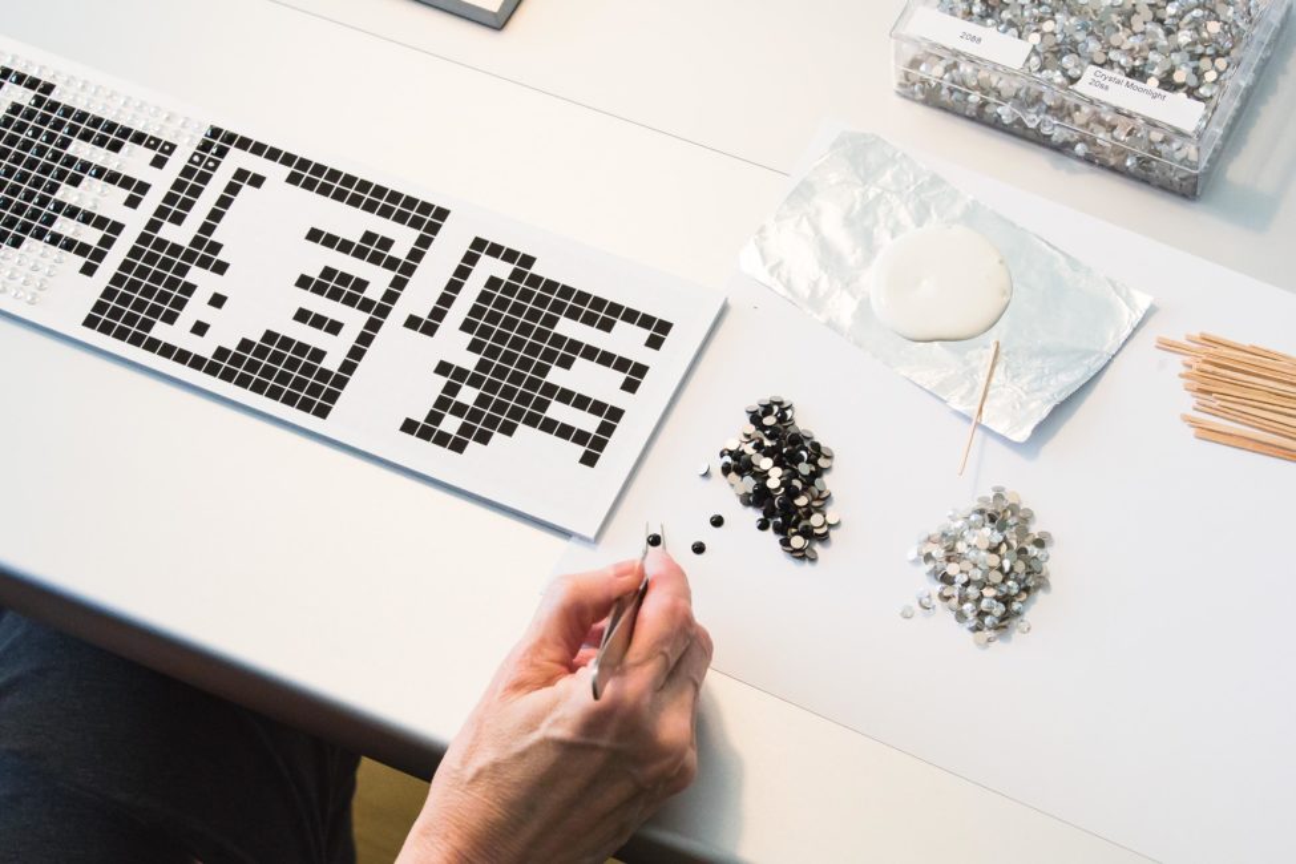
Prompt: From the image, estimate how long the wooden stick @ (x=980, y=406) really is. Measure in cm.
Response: 6.2 cm

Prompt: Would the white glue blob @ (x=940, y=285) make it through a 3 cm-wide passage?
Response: nope

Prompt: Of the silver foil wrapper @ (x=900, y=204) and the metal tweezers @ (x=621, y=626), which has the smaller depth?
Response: the metal tweezers

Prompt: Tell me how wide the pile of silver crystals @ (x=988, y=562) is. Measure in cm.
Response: 5.9 cm

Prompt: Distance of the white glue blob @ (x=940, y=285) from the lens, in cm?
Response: 89.1 cm

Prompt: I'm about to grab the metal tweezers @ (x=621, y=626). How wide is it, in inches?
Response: 0.4 in

